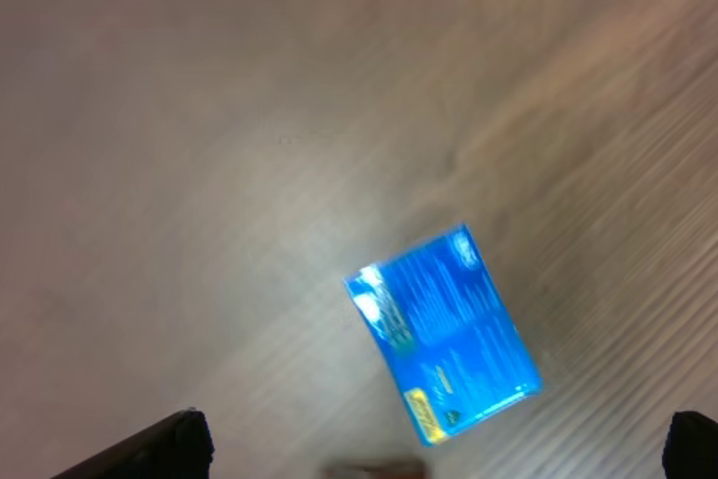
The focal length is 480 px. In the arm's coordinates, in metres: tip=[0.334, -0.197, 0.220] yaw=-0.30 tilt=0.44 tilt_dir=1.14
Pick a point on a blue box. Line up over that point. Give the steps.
Blue box: at (426, 299)
Spot straight below the gripper: (412, 324)
Error right in the picture: about 0.009 m
Error up in the picture: about 0.015 m
Picture right, in the arm's axes = (cos(yaw), sin(yaw)) = (cos(-0.30), sin(-0.30)) = (0.955, -0.296)
Picture up, in the arm's axes = (-sin(yaw), cos(yaw)) = (0.296, 0.955)
Move = error right * picture right + error up * picture up = 0.009 * (0.955, -0.296) + 0.015 * (0.296, 0.955) = (0.013, 0.012) m
Goal = tip + move = (0.334, -0.197) + (0.013, 0.012) = (0.347, -0.185) m
Length of the move = sqrt(0.013^2 + 0.012^2) = 0.018 m
Lined up already (within 0.02 m)? 0.018 < 0.02, so yes
